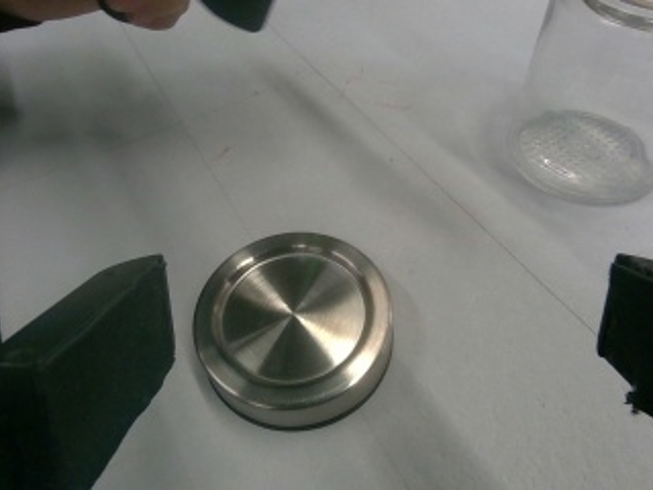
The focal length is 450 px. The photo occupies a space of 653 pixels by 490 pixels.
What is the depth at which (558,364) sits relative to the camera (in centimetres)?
16.0

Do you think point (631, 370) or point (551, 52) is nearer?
point (631, 370)

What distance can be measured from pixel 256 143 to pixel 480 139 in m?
0.123

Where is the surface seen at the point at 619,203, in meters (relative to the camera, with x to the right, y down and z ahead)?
(0.139, -0.020, 0.204)

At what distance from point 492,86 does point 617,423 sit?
0.197 m

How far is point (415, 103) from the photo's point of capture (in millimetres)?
260

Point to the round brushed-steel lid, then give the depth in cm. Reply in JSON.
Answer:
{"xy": [292, 325], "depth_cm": 15.7}

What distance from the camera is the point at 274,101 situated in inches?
10.57

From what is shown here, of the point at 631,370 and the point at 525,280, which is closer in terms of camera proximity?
the point at 631,370

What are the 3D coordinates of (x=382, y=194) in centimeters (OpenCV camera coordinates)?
(2.8, -2.5, 21.7)

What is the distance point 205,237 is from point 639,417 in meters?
0.185

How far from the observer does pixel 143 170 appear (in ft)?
0.780

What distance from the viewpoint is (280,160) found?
0.777 feet

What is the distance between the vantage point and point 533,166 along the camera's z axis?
0.214 m

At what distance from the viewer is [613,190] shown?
0.201 m

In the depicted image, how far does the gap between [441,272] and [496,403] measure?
0.186ft

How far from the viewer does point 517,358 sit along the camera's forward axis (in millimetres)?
162
